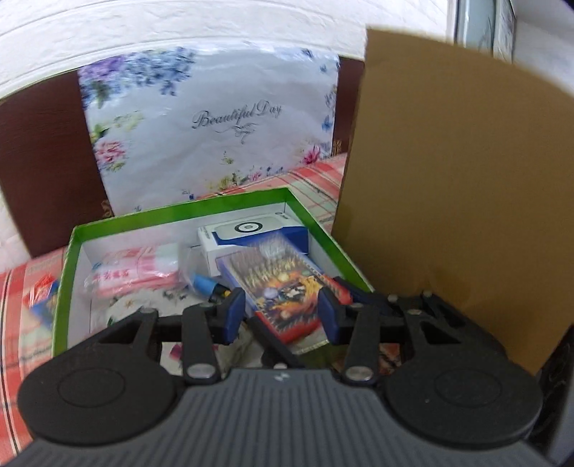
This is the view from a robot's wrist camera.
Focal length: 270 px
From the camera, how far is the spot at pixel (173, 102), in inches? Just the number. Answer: 13.3
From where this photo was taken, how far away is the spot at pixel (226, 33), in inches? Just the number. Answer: 13.3
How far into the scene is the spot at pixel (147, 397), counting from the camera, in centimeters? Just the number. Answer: 4.7
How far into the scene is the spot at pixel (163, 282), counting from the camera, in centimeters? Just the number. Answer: 23.4
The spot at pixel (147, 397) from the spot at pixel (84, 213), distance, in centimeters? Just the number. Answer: 39.3
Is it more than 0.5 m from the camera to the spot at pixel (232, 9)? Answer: nope
